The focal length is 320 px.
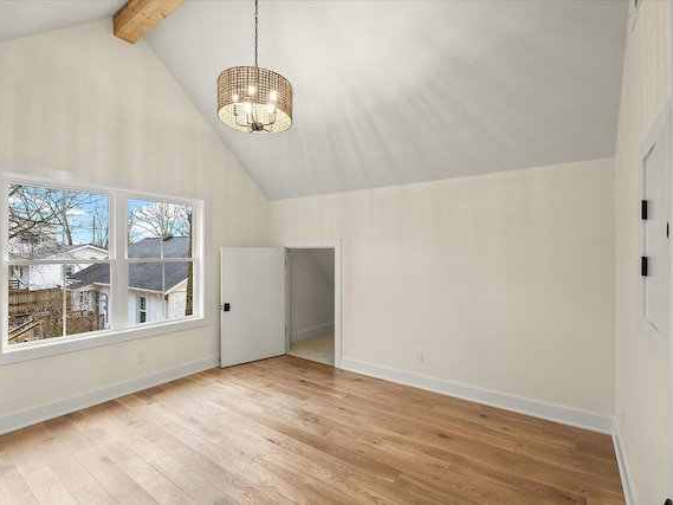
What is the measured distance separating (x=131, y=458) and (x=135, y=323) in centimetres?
158

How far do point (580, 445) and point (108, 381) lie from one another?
420cm

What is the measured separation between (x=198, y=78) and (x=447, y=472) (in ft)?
14.3

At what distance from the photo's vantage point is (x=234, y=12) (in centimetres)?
279

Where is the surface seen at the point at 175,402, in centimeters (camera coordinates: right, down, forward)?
(-156, 146, 312)

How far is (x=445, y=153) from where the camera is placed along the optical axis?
10.4 ft

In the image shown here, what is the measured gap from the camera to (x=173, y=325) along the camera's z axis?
3.72 metres

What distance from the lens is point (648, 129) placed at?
1.49 m

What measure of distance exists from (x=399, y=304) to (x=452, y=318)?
61 cm

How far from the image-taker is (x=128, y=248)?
11.3 feet

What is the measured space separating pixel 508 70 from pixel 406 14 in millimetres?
849

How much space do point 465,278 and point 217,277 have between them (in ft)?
9.85

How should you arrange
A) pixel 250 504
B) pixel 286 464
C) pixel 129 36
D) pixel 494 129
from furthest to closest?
pixel 129 36, pixel 494 129, pixel 286 464, pixel 250 504

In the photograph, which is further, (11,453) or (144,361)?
(144,361)

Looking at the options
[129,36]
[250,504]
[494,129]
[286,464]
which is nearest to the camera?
[250,504]

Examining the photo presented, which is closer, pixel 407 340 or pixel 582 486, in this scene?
pixel 582 486

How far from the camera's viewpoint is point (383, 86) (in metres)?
2.82

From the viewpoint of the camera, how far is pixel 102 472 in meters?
2.14

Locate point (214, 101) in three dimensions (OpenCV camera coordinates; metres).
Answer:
(-1.42, -1.76, 3.74)

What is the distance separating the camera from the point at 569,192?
2779 millimetres

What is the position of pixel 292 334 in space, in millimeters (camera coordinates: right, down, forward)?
(-721, 1342, 5300)

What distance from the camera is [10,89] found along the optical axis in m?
2.64
